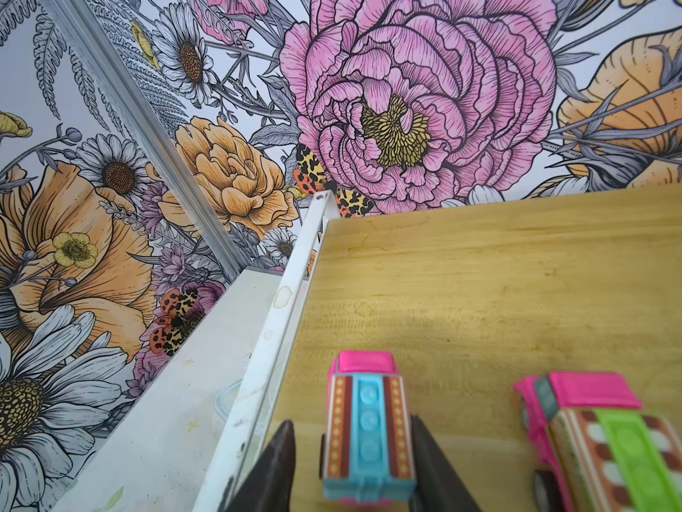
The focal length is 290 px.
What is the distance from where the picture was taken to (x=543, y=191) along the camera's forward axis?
1.184 ft

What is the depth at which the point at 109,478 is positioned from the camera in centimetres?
46.7

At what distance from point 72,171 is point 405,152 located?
543mm

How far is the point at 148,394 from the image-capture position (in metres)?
0.565

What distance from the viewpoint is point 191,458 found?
0.455 m

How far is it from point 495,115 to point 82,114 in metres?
0.637

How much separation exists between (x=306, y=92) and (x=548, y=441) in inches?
17.46

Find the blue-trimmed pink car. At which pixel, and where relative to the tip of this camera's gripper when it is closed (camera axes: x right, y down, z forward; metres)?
(367, 412), offset (0.006, -0.009, -0.004)

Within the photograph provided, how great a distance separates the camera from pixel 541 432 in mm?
86

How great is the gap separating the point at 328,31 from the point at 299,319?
0.347 m

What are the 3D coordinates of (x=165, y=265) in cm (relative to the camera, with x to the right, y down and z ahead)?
(-38.6, 2.1, 64.8)

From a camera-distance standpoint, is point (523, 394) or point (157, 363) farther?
point (157, 363)

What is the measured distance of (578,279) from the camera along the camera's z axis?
135 mm

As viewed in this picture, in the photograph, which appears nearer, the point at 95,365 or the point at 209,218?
the point at 95,365

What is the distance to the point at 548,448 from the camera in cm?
8.2

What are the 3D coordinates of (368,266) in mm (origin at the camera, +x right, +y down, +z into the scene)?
(17, 7, 178)

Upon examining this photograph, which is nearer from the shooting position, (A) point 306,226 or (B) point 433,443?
(B) point 433,443

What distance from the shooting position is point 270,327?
129mm
